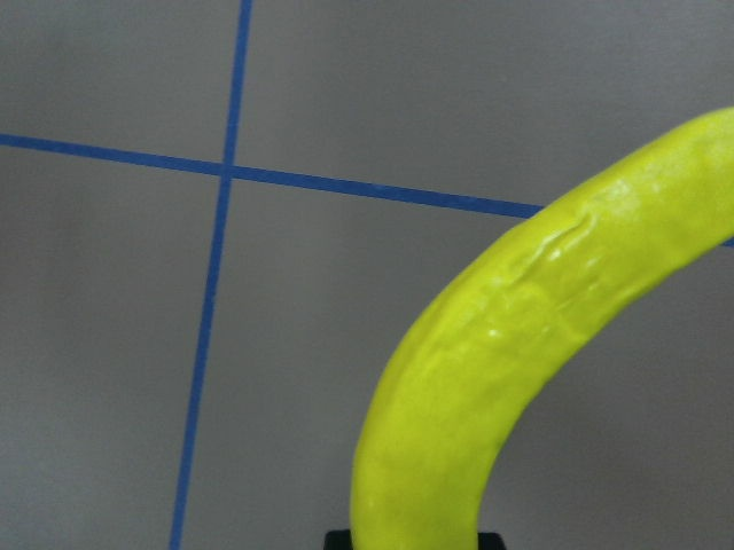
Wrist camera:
Need depth of the spot at pixel (196, 267) from the camera.
42.9 centimeters
Range to the spot at pixel (6, 61)?
47.4 centimeters
Please give distance of the spot at pixel (196, 267) from the spot at pixel (701, 299).
36.6 centimeters
From the camera's point of view, is the spot at pixel (28, 505) or the spot at pixel (701, 299) farther away?
the spot at pixel (28, 505)
How long would a straight line from the spot at pixel (438, 531) to the spot at pixel (588, 447) be?
28.6 centimeters
What's the depth of the spot at pixel (588, 447) in this frame?
35.9 centimeters
